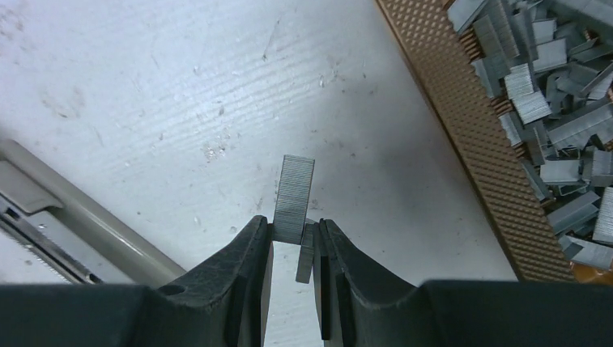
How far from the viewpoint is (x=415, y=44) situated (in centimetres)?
12.8

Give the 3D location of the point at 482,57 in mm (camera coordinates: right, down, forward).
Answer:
(83, -55, 167)

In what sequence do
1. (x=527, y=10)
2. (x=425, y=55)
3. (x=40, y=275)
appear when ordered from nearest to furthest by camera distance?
(x=425, y=55) < (x=527, y=10) < (x=40, y=275)

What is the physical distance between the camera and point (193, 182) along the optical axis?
194 millimetres

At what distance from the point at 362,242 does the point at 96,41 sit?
0.584 ft

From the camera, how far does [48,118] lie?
0.19 m

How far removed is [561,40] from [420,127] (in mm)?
72

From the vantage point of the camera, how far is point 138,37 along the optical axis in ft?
0.59

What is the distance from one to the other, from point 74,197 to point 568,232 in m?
0.27

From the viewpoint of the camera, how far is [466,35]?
16.5cm

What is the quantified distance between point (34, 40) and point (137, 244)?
0.12 meters

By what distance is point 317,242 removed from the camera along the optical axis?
0.13 m

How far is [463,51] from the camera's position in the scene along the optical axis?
0.422ft

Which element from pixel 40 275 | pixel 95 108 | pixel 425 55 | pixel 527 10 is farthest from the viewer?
pixel 40 275

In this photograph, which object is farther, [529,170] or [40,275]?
[40,275]

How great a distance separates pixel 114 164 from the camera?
19.4 centimetres

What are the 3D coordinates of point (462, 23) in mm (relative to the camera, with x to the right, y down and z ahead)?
(71, -68, 162)

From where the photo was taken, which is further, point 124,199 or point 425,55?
point 124,199

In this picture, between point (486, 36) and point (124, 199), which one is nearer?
point (486, 36)

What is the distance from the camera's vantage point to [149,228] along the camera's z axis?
20.1 cm

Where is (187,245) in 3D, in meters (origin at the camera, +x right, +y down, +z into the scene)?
(-0.069, 0.042, 0.202)

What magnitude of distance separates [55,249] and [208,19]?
14.3cm

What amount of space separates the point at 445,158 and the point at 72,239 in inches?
7.89
